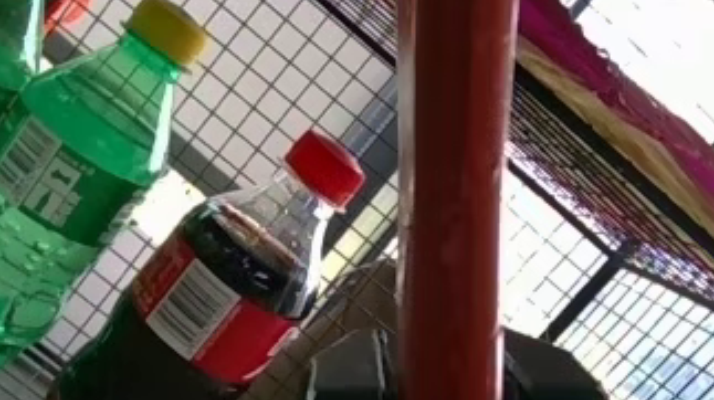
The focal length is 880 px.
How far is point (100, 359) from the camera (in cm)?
31.8
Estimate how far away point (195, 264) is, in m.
0.309
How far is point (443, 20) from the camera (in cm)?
6.2
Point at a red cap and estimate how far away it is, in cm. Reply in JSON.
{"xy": [317, 160], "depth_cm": 32.0}
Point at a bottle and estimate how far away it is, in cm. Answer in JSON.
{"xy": [76, 149], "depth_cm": 31.0}
